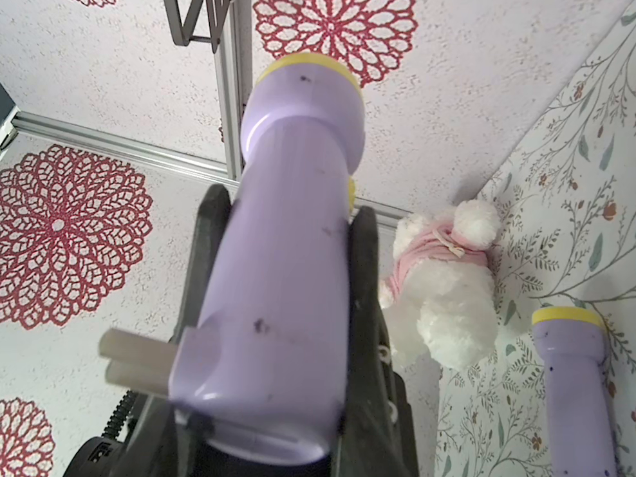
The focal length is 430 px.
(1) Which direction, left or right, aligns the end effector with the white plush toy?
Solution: right
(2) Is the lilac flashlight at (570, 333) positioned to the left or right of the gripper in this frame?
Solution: right
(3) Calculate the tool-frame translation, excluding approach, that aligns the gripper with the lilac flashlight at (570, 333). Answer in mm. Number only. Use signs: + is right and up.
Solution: (234, -151)
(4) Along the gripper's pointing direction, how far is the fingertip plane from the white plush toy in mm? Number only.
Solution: 286
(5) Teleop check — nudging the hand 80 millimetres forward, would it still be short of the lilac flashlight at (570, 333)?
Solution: yes
